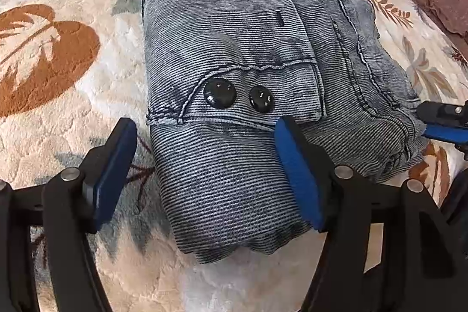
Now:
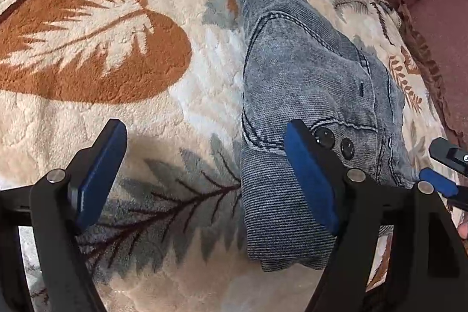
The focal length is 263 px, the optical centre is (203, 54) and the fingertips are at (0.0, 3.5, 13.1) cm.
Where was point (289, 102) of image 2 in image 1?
[170, 61]
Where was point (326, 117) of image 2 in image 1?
[219, 65]
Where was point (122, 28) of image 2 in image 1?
[31, 45]
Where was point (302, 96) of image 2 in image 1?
[183, 49]
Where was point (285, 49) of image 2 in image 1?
[163, 6]
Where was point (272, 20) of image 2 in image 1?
out of view
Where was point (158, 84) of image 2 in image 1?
[63, 83]
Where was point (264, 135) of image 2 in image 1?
[152, 106]
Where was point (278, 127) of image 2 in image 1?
[163, 93]
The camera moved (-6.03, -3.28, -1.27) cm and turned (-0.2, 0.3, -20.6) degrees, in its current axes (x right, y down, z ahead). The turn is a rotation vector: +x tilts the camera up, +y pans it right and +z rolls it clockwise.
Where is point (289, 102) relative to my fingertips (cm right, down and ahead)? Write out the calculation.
Match in image 1: (170, 61)
Lens distortion: small
Corrected for the turn = (170, 61) rotated by (0.2, -0.3, 20.6) degrees = (168, 48)
Parallax in x = 168 - 289 = -121 px
Pixels from centre = 168 - 203 = -35 px
Depth = (focal length * move right - pixels from centre * move ahead) / parallax = (263 * (-6.03) - (-35) * (-1.27)) / (-121) = (-1585.89 - 44.45) / (-121) = -1630.34 / (-121) = 13.5 cm
Right of the camera ≈ 4.6 cm
Down from the camera ≈ 2.6 cm
From the fingertips = (right, down, depth) - fingertips = (4.6, 2.6, 13.5) - (0.0, 3.5, 13.1) = (4.6, -0.9, 0.4) cm
Between the fingers? maybe
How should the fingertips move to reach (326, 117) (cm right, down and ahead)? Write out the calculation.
Match in image 1: (219, 65)
Lens distortion: too large to triangulate
Depth by eye ≈ 13.6 cm
Right of the camera ≈ 7.0 cm
Down from the camera ≈ 3.6 cm
From the fingertips = (right, down, depth) - fingertips = (7.0, 3.6, 13.6) - (0.0, 3.5, 13.1) = (7.0, 0.1, 0.5) cm
Between the fingers? no
